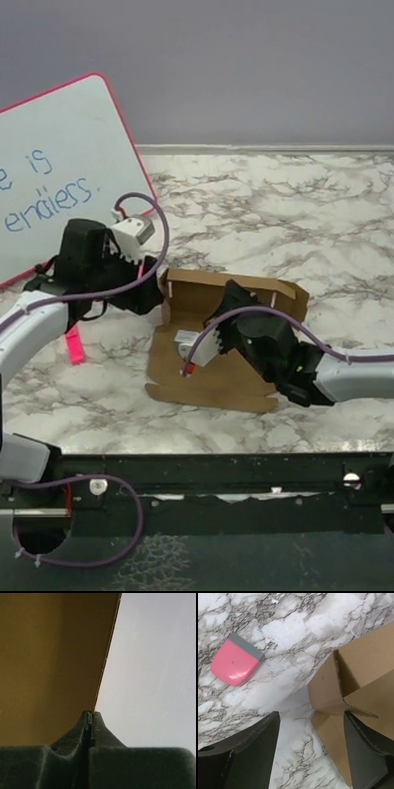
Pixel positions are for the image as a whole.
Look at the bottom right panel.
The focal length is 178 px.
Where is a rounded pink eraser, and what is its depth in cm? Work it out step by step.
Position in the image: (237, 663)
Edges: (222, 680), (250, 643)
Apparent size = sqrt((250 - 222)^2 + (680 - 643)^2) = 46 px
True size ≈ 5.2 cm
Depth = focal length * true size / apparent size = 178 * 5.2 / 46 = 20.1 cm
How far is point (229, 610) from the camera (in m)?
0.214
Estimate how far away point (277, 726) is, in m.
0.139
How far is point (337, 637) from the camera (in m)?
0.250
